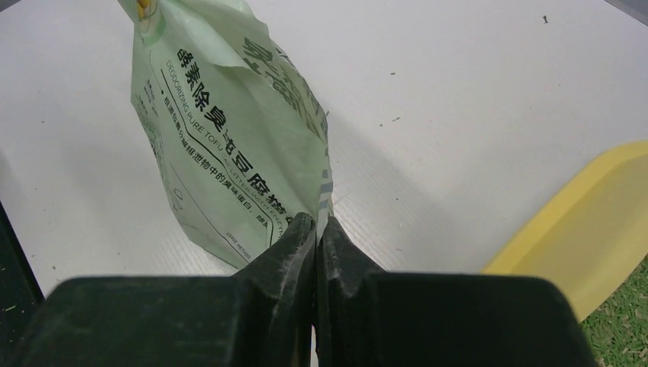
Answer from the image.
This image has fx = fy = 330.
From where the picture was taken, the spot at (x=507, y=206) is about 322 mm away.
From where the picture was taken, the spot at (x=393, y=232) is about 323 mm away.
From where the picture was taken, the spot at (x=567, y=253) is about 192 mm away.
